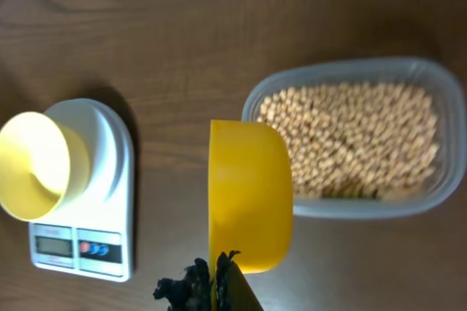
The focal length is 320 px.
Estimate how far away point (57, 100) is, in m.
0.44
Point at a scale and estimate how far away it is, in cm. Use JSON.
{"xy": [81, 236], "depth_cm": 39.4}
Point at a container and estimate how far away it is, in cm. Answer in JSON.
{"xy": [414, 71], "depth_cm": 23.4}
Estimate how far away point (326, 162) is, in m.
0.26
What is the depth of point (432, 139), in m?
0.24
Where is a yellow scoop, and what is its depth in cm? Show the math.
Location: (251, 195)
Endpoints: (250, 123), (250, 272)
Apparent size = 272 - 123 = 149 px
True size ~ 5.4 cm
Distance from the camera = focal length * true size / apparent size = 320 * 5.4 / 149 = 11.6 cm
